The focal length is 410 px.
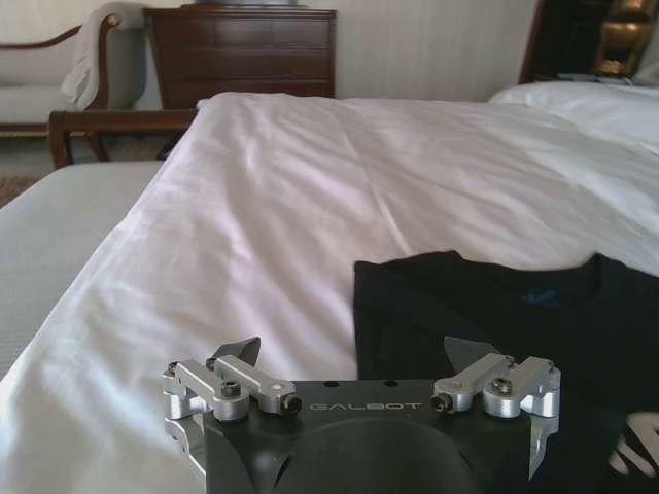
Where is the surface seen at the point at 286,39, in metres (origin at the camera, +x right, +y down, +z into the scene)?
(-0.284, -1.354, 2.568)

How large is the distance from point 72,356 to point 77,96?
263.9cm

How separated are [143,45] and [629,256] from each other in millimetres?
2930

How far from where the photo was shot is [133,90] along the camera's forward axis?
2629mm

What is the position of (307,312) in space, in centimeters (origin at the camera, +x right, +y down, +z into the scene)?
(-2.3, 5.9, 39.7)

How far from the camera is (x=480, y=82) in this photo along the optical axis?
328.6cm

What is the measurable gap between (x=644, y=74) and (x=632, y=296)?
2022mm

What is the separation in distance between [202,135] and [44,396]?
752 millimetres

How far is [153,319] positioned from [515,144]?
2.787 ft

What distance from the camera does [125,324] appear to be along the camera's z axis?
36.7 centimetres

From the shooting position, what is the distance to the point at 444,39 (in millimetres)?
3101

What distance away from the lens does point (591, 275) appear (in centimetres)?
45.0

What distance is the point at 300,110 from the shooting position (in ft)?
3.643

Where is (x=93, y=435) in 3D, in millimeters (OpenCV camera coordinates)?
(-161, 124, 272)

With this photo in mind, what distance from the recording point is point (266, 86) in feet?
8.858

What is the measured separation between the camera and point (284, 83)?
2694mm

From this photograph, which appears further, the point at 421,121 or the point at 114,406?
the point at 421,121

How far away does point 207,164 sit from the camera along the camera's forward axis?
0.762 m

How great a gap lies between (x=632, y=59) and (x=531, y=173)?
6.264 feet

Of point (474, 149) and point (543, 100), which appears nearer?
point (474, 149)

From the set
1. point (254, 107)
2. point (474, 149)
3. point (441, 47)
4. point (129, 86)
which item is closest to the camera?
point (474, 149)

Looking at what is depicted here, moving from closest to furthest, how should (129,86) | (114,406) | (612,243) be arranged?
1. (114,406)
2. (612,243)
3. (129,86)
